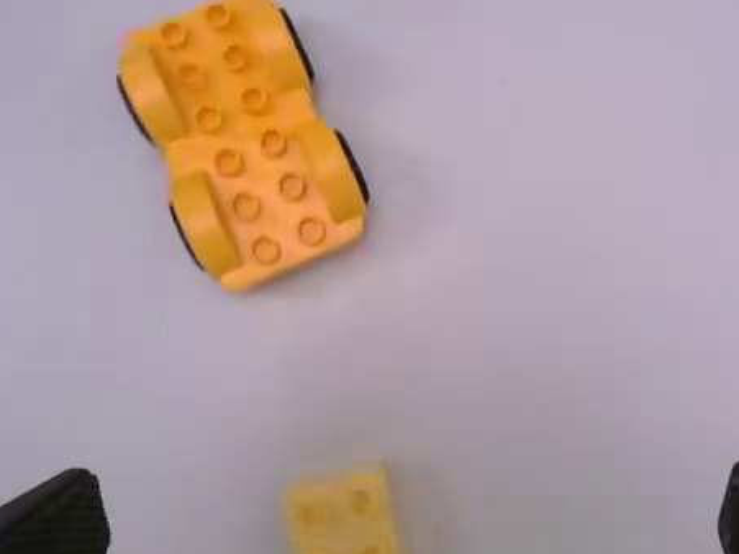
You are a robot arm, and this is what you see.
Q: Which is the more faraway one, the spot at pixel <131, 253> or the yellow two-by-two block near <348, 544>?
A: The spot at pixel <131, 253> is the farther one.
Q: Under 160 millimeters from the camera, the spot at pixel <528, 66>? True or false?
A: False.
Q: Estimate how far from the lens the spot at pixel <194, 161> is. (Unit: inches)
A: The spot at pixel <194, 161> sits about 8.2 inches away.
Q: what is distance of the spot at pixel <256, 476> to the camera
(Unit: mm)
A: Estimated at 219 millimeters.
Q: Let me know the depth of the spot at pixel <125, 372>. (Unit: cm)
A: Its depth is about 22.4 centimeters.
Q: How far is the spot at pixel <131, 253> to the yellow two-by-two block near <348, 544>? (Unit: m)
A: About 0.122 meters apart.
